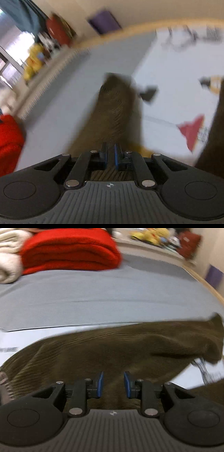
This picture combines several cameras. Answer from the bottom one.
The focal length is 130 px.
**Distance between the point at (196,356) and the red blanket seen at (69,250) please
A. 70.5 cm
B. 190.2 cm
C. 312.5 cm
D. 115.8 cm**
A

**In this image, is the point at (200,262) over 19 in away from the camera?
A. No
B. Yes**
B

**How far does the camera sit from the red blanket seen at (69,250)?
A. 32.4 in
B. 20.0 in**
B

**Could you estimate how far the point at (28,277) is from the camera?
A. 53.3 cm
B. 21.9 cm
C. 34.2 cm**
A

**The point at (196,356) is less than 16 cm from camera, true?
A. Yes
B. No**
B

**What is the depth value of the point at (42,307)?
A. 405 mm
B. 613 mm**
A

